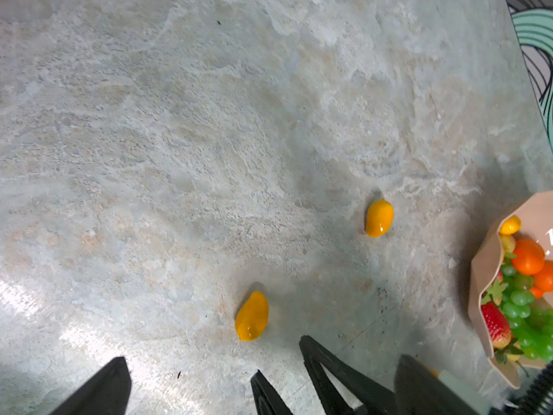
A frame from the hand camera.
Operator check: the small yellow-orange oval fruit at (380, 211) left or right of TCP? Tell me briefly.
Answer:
Easy: right.
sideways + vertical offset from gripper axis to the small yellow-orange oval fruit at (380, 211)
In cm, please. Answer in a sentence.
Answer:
Go 12.5cm right and 5.4cm down.
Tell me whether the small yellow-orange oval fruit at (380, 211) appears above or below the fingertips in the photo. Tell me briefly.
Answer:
The small yellow-orange oval fruit at (380, 211) appears above the fingertips in the photo.
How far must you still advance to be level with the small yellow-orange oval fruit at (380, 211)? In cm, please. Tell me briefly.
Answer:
About 20.6cm.
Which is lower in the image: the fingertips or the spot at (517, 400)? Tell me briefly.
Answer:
The spot at (517, 400) is lower in the image.
